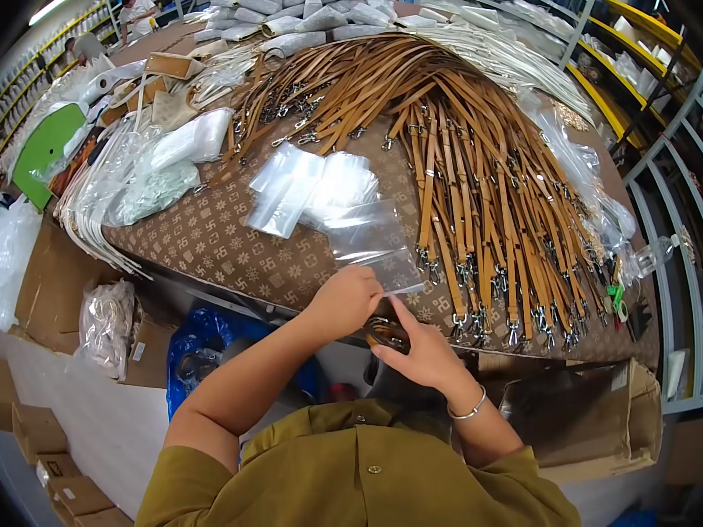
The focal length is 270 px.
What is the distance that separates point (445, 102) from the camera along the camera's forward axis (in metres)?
0.561

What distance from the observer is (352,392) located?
905 millimetres

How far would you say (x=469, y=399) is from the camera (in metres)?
0.287

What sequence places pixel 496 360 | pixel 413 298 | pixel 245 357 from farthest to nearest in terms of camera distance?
pixel 496 360 → pixel 413 298 → pixel 245 357

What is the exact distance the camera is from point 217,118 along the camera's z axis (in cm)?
51.7

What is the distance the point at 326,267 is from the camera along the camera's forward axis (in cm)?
42.3

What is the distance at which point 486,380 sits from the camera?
832 millimetres

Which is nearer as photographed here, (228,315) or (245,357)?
(245,357)

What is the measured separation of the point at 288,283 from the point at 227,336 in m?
0.657

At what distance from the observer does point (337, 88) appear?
569mm

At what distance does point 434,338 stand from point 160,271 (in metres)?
1.115

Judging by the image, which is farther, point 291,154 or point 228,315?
point 228,315

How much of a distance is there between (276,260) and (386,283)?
6.94 inches

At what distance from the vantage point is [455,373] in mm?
298

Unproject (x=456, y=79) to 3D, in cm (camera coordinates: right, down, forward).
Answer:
(25.1, -45.0, 50.9)

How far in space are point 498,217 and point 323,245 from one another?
326 mm

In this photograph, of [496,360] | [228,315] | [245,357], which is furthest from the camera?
[228,315]

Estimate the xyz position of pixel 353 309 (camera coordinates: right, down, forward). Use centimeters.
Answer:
(0.2, 5.6, 32.4)

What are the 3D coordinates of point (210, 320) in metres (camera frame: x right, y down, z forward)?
(-0.562, 0.224, 0.959)

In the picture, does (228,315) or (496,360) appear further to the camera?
(228,315)

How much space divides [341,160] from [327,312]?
0.301 metres

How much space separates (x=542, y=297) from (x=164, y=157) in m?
0.789

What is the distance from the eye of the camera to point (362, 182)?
0.460 metres
